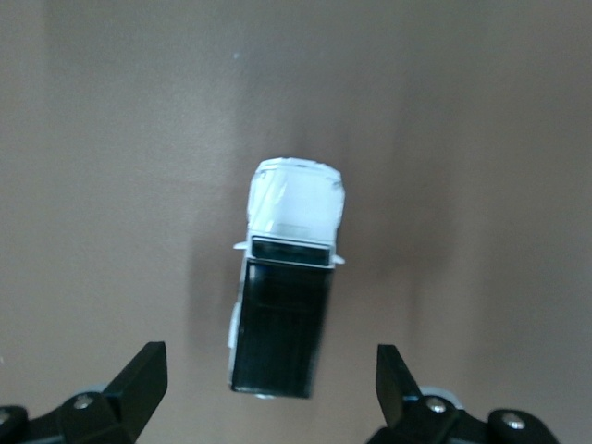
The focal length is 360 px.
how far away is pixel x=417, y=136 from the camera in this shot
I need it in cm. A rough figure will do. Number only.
22

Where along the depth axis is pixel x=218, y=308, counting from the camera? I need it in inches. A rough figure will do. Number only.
9

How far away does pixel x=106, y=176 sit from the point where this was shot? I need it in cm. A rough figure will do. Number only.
21

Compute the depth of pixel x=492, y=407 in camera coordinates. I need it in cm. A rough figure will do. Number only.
25

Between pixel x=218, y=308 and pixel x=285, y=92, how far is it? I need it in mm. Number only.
139

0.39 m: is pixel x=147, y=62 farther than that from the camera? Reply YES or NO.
NO

